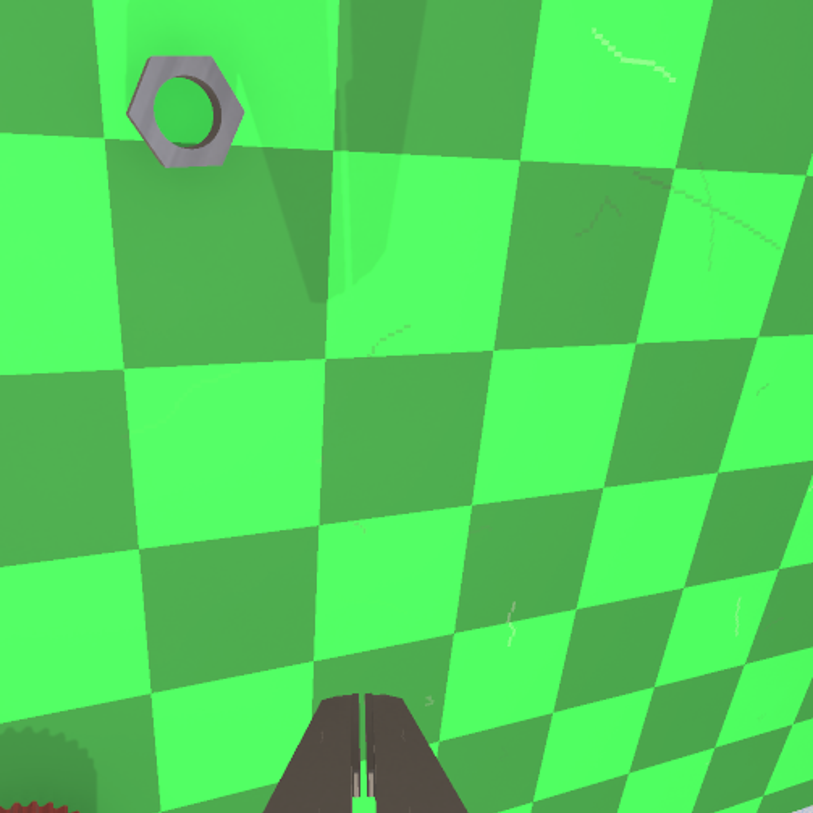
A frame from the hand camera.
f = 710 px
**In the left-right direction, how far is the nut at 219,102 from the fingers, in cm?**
Looks like 1.8 cm left.

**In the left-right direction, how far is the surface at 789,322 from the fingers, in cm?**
Looks like 9.3 cm right.

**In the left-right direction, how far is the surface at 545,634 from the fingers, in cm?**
Looks like 4.4 cm right.

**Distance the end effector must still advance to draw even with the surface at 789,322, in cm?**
6.9 cm forward.

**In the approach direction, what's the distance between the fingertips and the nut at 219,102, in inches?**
Looks like 0.9 in.

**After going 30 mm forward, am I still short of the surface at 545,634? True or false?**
True.

